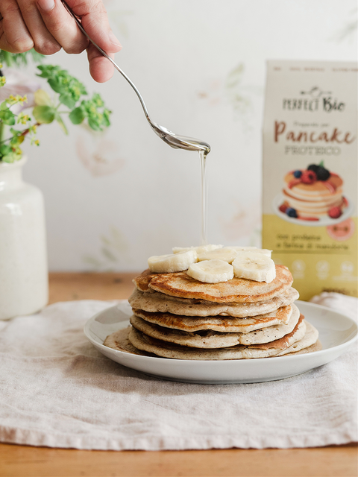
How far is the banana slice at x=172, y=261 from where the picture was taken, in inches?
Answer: It's roughly 20.4 in from the lens.
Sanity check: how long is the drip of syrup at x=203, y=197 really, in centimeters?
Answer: Roughly 7.1 cm at its longest.
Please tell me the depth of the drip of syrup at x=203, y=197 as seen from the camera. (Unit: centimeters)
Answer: It's roughly 55.6 cm from the lens.
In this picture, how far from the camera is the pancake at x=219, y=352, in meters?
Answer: Roughly 0.484 m from the viewpoint.
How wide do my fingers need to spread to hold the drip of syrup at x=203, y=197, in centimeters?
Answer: Somewhere near 0.4 cm.
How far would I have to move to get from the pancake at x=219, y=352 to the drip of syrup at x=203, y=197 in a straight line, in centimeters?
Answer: They're about 12.8 cm apart.
